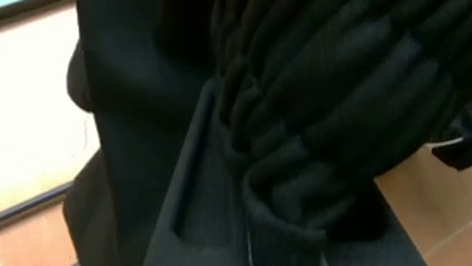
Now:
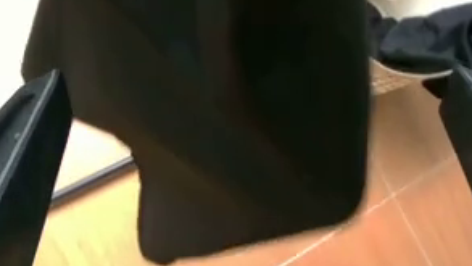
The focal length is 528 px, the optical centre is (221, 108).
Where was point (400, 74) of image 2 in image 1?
hidden
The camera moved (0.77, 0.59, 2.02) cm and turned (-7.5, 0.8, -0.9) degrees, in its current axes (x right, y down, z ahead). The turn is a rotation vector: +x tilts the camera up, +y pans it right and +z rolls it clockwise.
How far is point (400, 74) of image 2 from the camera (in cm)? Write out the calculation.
In image 1: hidden, so can't triangulate
Depth by eye ≈ 111.0 cm
